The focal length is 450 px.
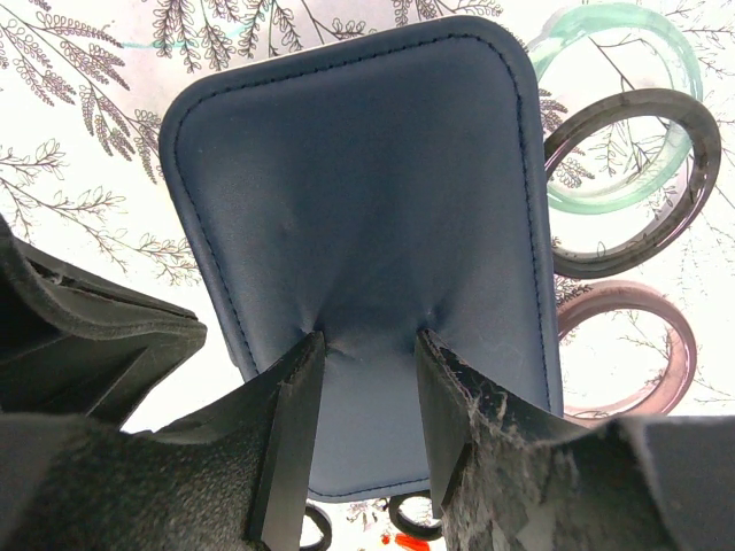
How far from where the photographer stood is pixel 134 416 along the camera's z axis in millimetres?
220

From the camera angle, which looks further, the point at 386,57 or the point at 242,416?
the point at 386,57

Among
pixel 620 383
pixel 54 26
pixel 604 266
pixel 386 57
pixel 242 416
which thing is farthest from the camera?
pixel 620 383

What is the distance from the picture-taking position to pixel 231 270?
0.14 metres

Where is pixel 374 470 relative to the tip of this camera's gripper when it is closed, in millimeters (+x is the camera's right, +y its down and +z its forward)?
(2, 51, 16)

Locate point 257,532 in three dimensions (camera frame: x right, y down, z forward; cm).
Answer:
(-1.8, 4.0, 7.1)

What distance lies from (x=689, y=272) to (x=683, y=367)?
0.05 meters

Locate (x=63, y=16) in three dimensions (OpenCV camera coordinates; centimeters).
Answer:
(-10.6, -9.1, 15.3)

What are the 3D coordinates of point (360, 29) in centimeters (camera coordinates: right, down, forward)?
(-0.4, -8.8, 15.7)

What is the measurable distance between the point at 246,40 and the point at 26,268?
0.12 meters

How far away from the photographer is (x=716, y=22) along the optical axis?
0.519 feet

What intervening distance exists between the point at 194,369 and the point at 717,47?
0.25 m

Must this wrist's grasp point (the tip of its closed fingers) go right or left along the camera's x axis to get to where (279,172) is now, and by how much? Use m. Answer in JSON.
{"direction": "left", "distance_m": 0.025}

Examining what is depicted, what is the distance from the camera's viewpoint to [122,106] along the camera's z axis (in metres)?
0.17

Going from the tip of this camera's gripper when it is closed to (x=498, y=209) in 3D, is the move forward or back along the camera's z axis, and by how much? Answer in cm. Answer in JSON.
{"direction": "back", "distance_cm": 2.0}

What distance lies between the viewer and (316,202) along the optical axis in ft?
0.42

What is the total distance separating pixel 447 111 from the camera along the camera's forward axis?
0.388 feet

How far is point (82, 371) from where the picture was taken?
0.12 m

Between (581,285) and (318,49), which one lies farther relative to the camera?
(581,285)

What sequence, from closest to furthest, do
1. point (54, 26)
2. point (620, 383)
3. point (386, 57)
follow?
1. point (386, 57)
2. point (54, 26)
3. point (620, 383)

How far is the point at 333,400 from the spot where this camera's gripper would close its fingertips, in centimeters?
2.6

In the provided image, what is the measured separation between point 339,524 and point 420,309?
0.17 m

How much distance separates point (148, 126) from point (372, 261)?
0.10 meters

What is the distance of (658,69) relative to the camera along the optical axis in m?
0.16

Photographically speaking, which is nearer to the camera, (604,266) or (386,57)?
(386,57)

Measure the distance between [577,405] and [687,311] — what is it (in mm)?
67

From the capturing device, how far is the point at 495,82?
115mm
